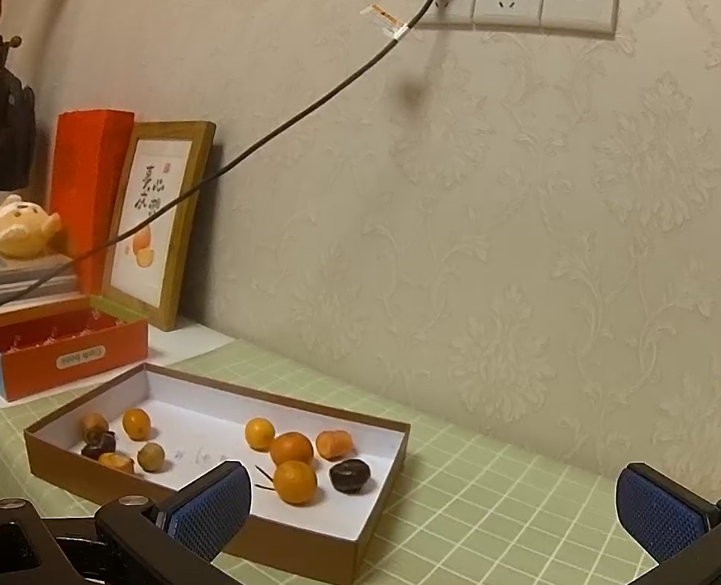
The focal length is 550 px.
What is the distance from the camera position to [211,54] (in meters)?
0.910

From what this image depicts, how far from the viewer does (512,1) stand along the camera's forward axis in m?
0.587

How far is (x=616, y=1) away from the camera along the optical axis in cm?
51.9

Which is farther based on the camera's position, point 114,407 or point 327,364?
point 327,364

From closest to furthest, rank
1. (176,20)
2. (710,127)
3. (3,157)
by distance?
1. (710,127)
2. (176,20)
3. (3,157)

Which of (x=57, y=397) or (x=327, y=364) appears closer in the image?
(x=57, y=397)

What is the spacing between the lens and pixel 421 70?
26.60 inches

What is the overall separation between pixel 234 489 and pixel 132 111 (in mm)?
1075

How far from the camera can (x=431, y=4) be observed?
61.7 cm

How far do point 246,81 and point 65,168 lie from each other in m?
0.493

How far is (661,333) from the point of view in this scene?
1.762 feet

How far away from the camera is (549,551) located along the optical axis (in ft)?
1.419

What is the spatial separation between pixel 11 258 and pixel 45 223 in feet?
0.333

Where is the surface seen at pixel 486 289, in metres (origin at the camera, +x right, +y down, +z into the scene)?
(0.149, -0.004, 0.658)

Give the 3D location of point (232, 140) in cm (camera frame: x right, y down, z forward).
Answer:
(-21.5, -25.1, 89.0)

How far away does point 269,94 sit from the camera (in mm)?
834

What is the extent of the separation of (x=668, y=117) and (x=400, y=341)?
0.435 m

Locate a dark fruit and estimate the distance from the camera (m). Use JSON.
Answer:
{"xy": [348, 476], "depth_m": 0.492}
